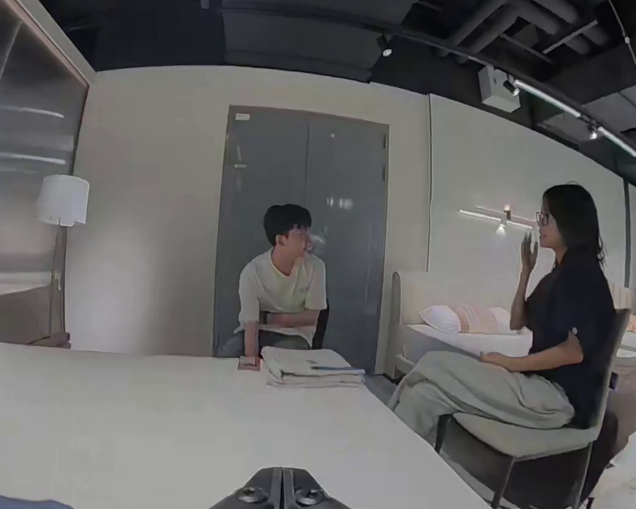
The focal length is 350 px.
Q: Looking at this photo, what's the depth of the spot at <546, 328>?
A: Roughly 95.3 centimeters
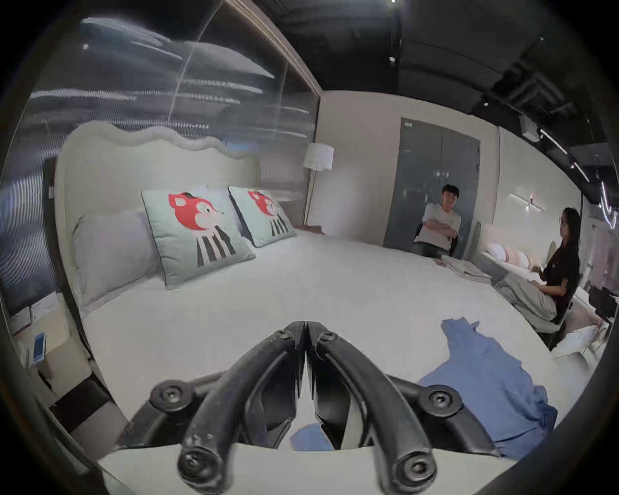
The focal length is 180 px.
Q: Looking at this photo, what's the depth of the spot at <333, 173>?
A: Roughly 279.5 centimeters
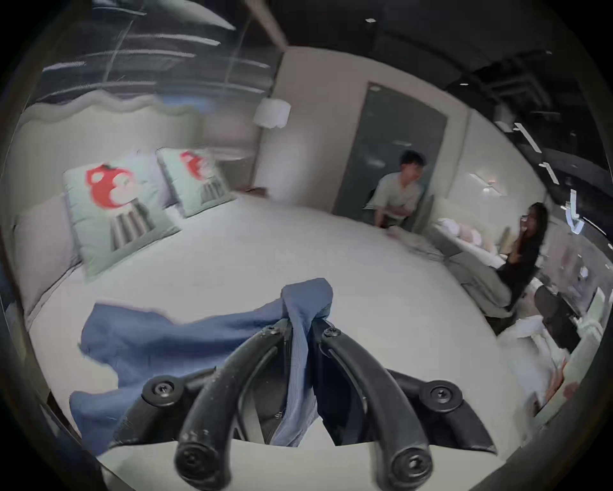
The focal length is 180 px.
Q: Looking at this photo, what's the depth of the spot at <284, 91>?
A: Roughly 210.6 centimeters
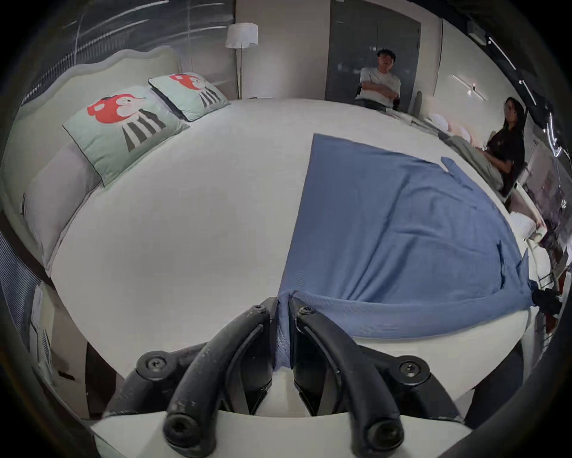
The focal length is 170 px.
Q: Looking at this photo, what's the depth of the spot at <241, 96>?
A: Roughly 212.9 centimeters
